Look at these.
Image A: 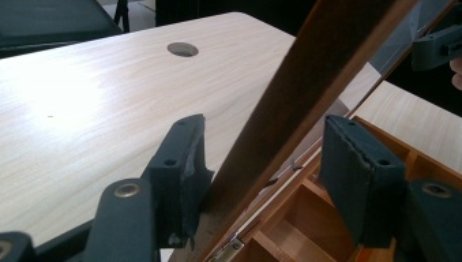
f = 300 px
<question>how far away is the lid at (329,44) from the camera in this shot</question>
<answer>4.7cm.</answer>
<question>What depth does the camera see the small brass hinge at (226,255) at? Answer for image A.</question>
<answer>17.4cm.</answer>
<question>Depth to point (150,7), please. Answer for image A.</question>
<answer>197.7cm.</answer>
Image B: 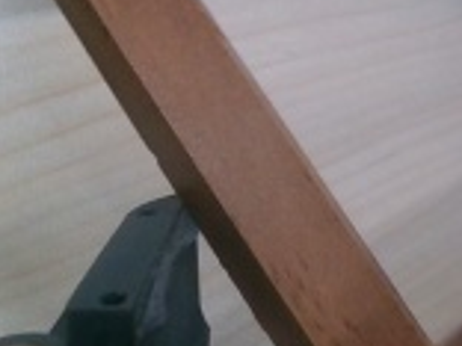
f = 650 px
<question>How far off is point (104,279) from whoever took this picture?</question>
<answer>7.7cm.</answer>
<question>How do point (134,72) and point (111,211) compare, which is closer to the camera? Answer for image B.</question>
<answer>Point (134,72).</answer>
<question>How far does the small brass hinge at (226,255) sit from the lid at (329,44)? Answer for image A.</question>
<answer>15.5cm.</answer>
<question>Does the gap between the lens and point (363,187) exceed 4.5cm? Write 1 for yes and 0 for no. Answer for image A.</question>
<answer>1</answer>
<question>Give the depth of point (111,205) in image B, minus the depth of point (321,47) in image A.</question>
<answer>10.8cm.</answer>
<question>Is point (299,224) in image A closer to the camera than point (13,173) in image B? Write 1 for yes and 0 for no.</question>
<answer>0</answer>
